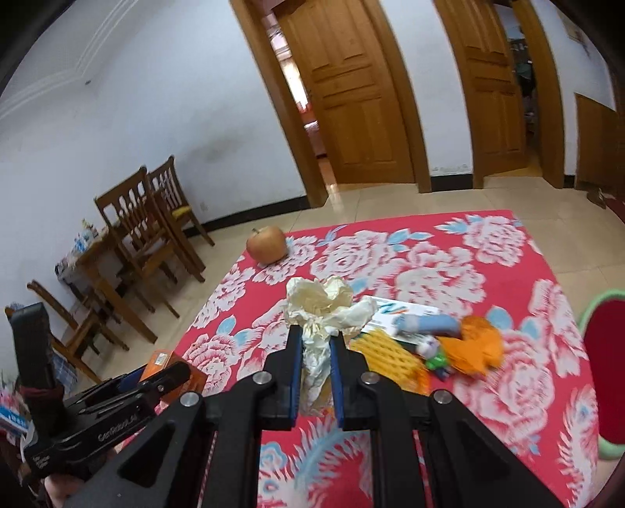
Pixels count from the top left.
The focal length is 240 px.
how far past point [120, 194] is point [379, 202], depth-wise
[A] 127 cm
[B] 43 cm
[C] 74 cm
Answer:
C
Between point [265, 224] and point [155, 199], which is nearer the lens?
[A] point [265, 224]
[B] point [155, 199]
Answer:
B
Tell me if point [363, 72] is beyond 300 cm from the camera.
[A] Yes
[B] No
Answer:
B
